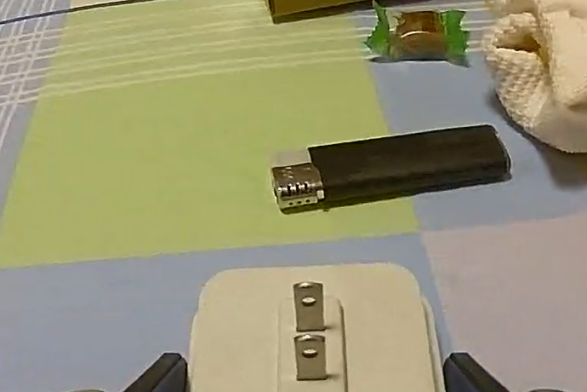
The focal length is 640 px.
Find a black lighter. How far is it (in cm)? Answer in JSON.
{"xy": [394, 175], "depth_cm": 21.1}
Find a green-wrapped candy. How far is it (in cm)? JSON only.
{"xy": [419, 35], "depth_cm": 26.0}
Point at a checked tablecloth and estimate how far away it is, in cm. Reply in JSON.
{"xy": [130, 150], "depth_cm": 23.7}
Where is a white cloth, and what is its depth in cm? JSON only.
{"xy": [581, 73], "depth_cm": 18.5}
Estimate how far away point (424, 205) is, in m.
0.211
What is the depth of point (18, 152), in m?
0.240
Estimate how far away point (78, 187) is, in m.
0.224
